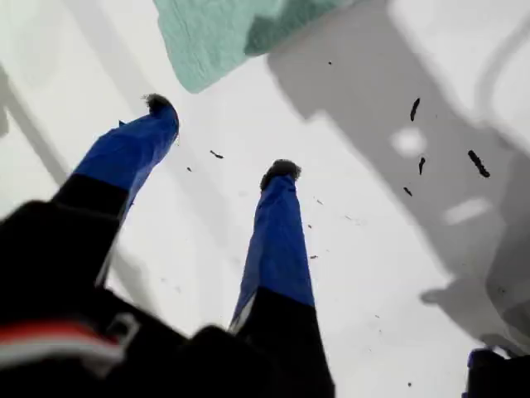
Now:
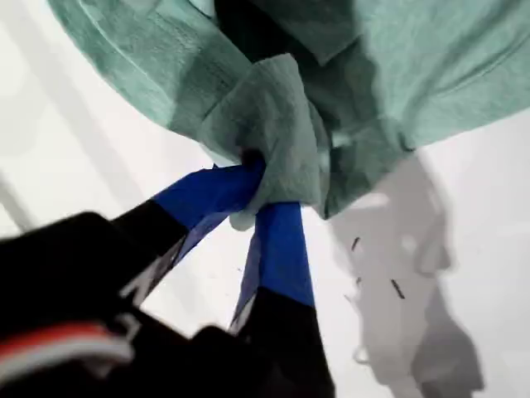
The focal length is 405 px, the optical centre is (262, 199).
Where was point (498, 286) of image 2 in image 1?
out of view
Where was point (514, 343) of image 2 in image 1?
out of view
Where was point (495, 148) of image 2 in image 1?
out of view
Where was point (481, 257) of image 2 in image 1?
out of view
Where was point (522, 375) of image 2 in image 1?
out of view
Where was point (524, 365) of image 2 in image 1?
out of view
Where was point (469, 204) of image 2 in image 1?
out of view
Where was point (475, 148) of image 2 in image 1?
out of view
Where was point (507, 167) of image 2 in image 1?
out of view
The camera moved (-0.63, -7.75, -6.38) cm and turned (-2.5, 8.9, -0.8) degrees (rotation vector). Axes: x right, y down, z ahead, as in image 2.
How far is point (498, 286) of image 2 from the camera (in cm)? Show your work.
Same point in image 1: out of view, so can't triangulate
Depth by eye: about 20.9 cm
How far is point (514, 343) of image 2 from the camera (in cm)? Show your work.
Same point in image 1: out of view, so can't triangulate
Depth by eye: about 22.3 cm
